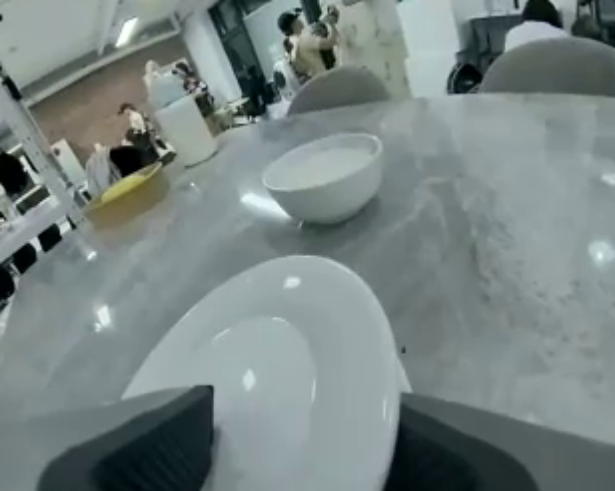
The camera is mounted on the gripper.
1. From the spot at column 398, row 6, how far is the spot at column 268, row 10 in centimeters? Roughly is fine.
Going straight from the spot at column 398, row 6 to the spot at column 268, row 10 covers 258 cm.
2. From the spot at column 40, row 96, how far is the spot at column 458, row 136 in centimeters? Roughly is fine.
Going straight from the spot at column 40, row 96 to the spot at column 458, row 136 covers 592 cm.
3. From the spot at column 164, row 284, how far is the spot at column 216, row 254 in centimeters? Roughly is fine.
Going straight from the spot at column 164, row 284 to the spot at column 216, row 254 covers 6 cm.
